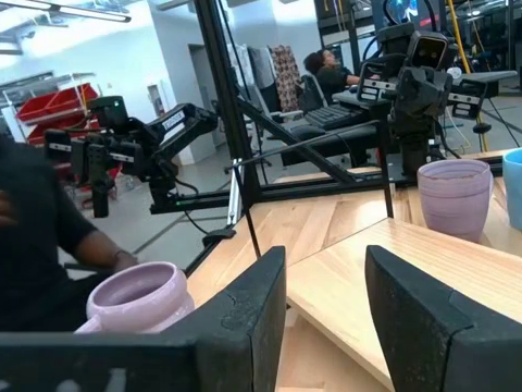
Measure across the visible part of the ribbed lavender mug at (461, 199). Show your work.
Actual size ≈ 8.2 cm
Edge pixels: (420, 196), (488, 202)
Size in pixels = √((488 − 420)² + (202 − 196)²) = 68 px
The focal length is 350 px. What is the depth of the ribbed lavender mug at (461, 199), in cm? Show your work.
Depth = focal length × actual size / size in pixels = 350 × 8.2 / 68 = 42.2 cm
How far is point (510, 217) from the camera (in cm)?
48.6
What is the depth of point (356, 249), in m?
0.425
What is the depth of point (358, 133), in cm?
100.2
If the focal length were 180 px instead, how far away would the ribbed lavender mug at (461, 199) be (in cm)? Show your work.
Depth = focal length × actual size / size in pixels = 180 × 8.2 / 68 = 21.7 cm
